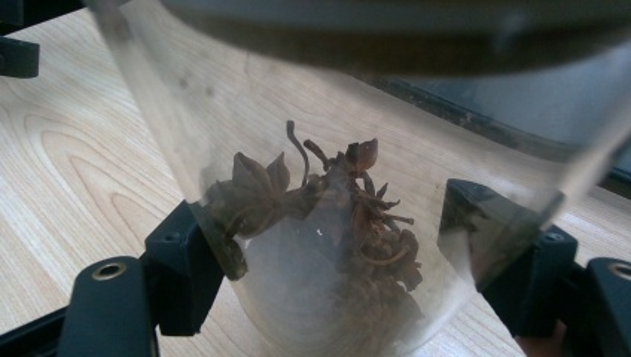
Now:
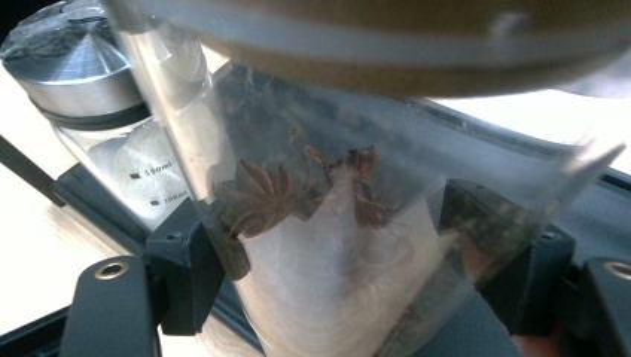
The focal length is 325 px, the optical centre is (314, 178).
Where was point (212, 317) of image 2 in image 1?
[357, 85]
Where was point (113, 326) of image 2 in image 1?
on the gripper
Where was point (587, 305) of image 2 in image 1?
on the gripper
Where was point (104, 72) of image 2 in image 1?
out of view
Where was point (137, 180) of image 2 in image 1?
out of view
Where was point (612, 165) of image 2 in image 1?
out of view
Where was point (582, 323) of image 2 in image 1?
on the gripper
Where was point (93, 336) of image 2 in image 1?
on the gripper
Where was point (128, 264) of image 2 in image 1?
on the gripper
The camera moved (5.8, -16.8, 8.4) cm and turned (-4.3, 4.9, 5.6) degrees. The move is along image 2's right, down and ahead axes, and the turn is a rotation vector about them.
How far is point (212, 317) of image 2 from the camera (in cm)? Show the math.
In image 1: (357, 85)
Lens distortion: small
Corrected for the turn = (357, 85) rotated by (4.3, -4.9, -5.6) degrees = (319, 56)
Shift in y = 56 - 317 = -261 px
Pixels from centre = 56 - 178 = -122 px
Depth = (focal length * move down - pixels from centre * move ahead) / shift = (325 * (-16.8) - (-122) * 8.4) / (-261) = (-5460 - (-1024.8)) / (-261) = -4435.2 / (-261) = 17.0 cm
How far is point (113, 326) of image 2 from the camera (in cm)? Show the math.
In image 1: it moves with the camera, so can't triangulate
Depth ~ 5.0 cm
